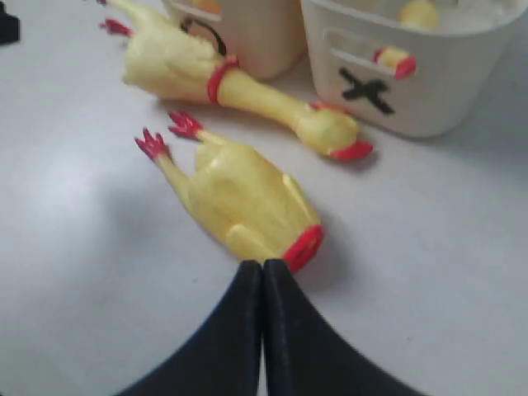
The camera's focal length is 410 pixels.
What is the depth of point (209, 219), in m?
0.335
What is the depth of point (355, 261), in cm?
33.9
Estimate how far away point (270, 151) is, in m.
0.410
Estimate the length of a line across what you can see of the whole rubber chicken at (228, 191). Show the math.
Actual size ≈ 7.8 cm
Opposite edges: (200, 223), (261, 156)
Apparent size = √((261 - 200)² + (223 - 156)²) = 91 px
